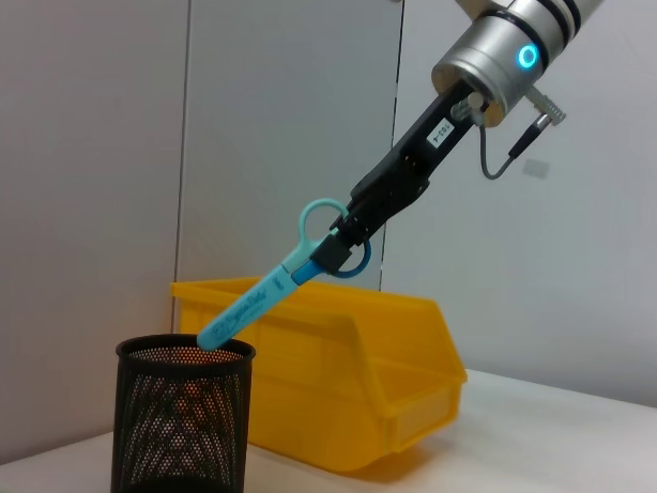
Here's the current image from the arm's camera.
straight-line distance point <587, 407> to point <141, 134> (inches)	21.3
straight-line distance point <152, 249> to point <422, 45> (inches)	20.2
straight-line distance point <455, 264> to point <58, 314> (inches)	21.5
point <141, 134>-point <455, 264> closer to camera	point <141, 134>
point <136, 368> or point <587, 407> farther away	point <587, 407>
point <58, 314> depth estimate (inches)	19.2
